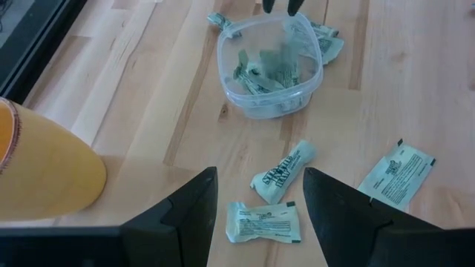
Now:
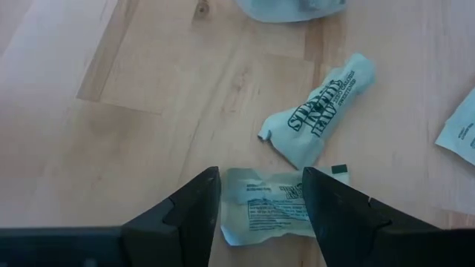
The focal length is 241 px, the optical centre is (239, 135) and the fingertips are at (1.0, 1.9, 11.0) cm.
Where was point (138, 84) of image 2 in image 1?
[190, 156]
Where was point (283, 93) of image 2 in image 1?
[265, 160]
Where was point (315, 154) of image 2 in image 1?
[279, 196]
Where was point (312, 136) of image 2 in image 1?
[276, 186]
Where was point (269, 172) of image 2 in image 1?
[252, 205]
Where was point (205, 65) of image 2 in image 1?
[224, 144]
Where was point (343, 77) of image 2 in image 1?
[292, 154]
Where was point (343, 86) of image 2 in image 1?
[293, 159]
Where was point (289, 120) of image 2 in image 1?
[263, 178]
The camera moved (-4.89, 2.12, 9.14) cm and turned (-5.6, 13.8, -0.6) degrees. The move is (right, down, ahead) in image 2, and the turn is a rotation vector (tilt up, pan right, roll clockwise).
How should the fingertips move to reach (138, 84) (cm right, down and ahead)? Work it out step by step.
Match in image 1: (190, 156)
Lens distortion: small
Without the rotation = (190, 156) rotated by (5.6, -13.8, 0.6) degrees = (125, 132)
Shift in y = 132 − 84 = 48 px
Pixels from centre = 132 − 135 = -3 px
Depth = (focal length × move down − pixels from centre × move ahead) ÷ shift = (241 × 2.12 − (-3) × 9.14) ÷ 48 = (510.92 − (-27.42)) ÷ 48 = 538.34 ÷ 48 = 11.2 cm
Right of the camera = (x − centre x) × depth ÷ focal length = (138 − 239) × 11.2 ÷ 241 = -4.7 cm
Down from the camera = (y − centre y) × depth ÷ focal length = (84 − 135) × 11.2 ÷ 241 = -2.4 cm
From the fingertips = (right, down, depth) − fingertips = (-4.7, -2.4, 11.2) − (1.0, 1.9, 11.0) = (-5.7, -4.3, 0.2) cm
Would closing now pinch that exact spot? no
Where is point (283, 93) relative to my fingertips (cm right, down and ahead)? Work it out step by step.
Match in image 1: (265, 160)
Lens distortion: small
Without the rotation = (265, 160) rotated by (5.6, -13.8, 0.6) degrees = (206, 136)
Shift in x = 206 − 283 = -77 px
Pixels from centre = 206 − 239 = -33 px
Depth = (focal length × move right − pixels from centre × move ahead) ÷ shift = (241 × (-4.89) − (-33) × 9.14) ÷ (-77) = (-1178.49 − (-301.62)) ÷ (-77) = -876.87 ÷ (-77) = 11.4 cm
Right of the camera = (x − centre x) × depth ÷ focal length = (283 − 239) × 11.4 ÷ 241 = 2.1 cm
Down from the camera = (y − centre y) × depth ÷ focal length = (93 − 135) × 11.4 ÷ 241 = -2.0 cm
From the fingertips = (right, down, depth) − fingertips = (2.1, -2.0, 11.4) − (1.0, 1.9, 11.0) = (1.1, -3.9, 0.4) cm
Would closing now pinch that exact spot? no
